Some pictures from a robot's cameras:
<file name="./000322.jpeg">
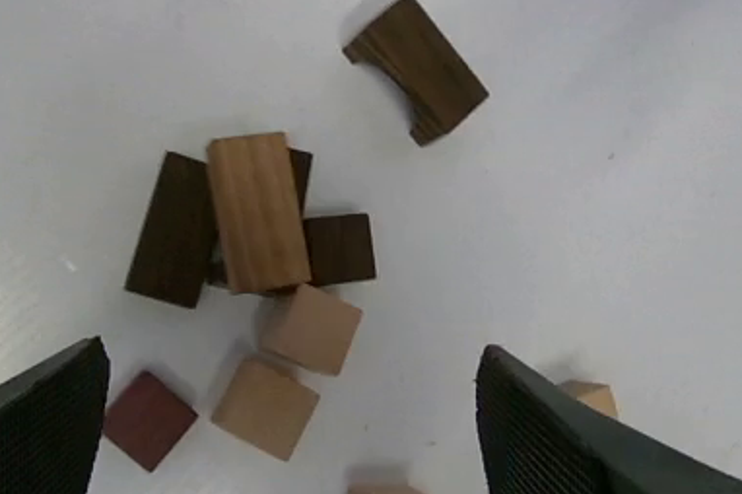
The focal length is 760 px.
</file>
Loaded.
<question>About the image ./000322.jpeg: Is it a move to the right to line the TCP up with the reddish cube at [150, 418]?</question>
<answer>Nope</answer>
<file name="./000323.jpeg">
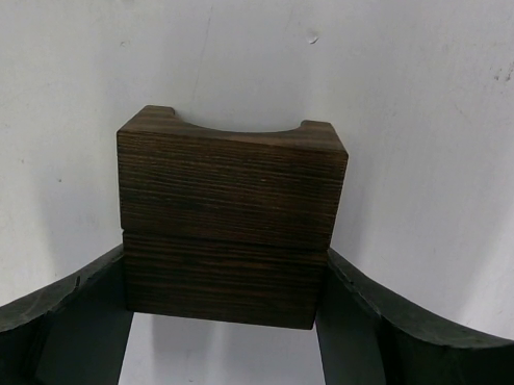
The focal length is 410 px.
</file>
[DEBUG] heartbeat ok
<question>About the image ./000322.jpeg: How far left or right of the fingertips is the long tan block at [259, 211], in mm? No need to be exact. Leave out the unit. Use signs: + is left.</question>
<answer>18</answer>
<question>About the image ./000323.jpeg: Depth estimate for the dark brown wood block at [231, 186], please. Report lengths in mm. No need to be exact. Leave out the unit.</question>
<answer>106</answer>
